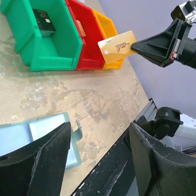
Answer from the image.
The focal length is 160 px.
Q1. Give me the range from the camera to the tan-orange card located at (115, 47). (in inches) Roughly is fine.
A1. 14 in.

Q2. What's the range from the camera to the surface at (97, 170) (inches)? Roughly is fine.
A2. 14 in.

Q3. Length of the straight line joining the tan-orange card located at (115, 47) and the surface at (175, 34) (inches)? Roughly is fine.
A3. 5 in.

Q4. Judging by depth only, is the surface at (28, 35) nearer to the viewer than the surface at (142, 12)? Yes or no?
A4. Yes.

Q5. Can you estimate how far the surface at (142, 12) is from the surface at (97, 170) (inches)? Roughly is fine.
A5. 27 in.

